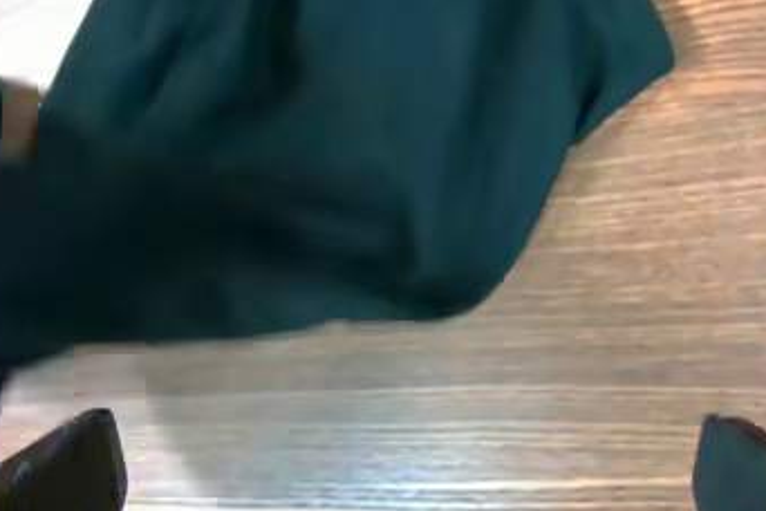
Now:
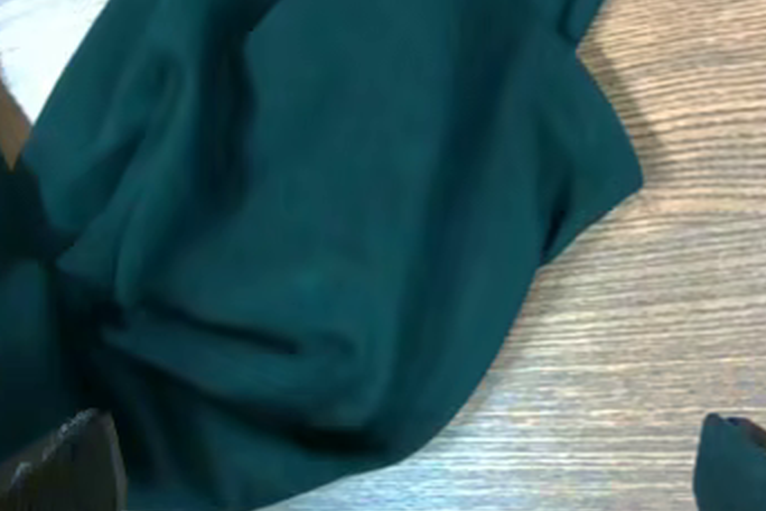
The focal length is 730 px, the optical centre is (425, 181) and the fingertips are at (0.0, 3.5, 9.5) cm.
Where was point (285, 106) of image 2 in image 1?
out of view
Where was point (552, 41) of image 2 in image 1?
out of view
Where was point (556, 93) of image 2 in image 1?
out of view
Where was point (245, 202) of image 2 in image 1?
[290, 96]
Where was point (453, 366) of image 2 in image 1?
[487, 247]
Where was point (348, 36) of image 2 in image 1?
out of view
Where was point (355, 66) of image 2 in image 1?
out of view
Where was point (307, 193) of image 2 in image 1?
[346, 84]
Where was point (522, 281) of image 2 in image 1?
[554, 163]
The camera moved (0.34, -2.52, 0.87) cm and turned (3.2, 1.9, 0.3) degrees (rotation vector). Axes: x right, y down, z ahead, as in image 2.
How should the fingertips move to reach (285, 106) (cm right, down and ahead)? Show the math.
Match in image 1: out of view, so can't triangulate
Depth by eye ≈ 26.6 cm
Right of the camera = (x - centre x) * depth / focal length = (285 - 425) * 26.6 / 730 = -5.1 cm
Down from the camera = (y - centre y) * depth / focal length = (106 - 181) * 26.6 / 730 = -2.7 cm
From the fingertips = (right, down, depth) - fingertips = (-5.1, -2.7, 26.6) - (0.0, 3.5, 9.5) = (-5.1, -6.2, 17.1) cm
Between the fingers? no
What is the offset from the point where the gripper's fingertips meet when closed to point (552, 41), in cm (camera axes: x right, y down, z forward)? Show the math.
Match in image 1: out of view, so can't triangulate
Depth by eye ≈ 24.0 cm
Right of the camera = (x - centre x) * depth / focal length = (552 - 425) * 24.0 / 730 = 4.2 cm
Down from the camera = (y - centre y) * depth / focal length = (41 - 181) * 24.0 / 730 = -4.6 cm
From the fingertips = (right, down, depth) - fingertips = (4.2, -4.6, 24.0) - (0.0, 3.5, 9.5) = (4.2, -8.1, 14.5) cm
Between the fingers? no
